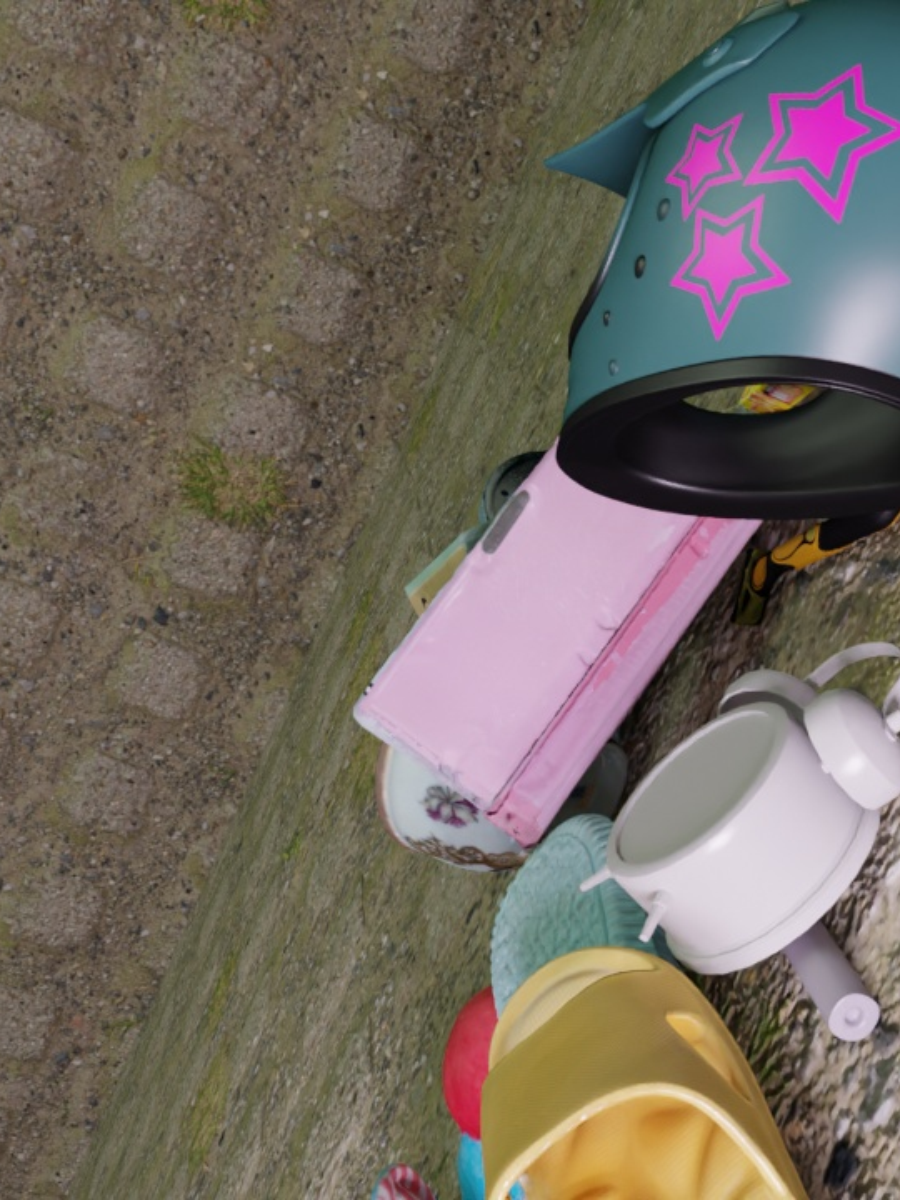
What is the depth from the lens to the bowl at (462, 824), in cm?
89.3
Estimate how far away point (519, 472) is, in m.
0.889
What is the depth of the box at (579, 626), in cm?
80.1
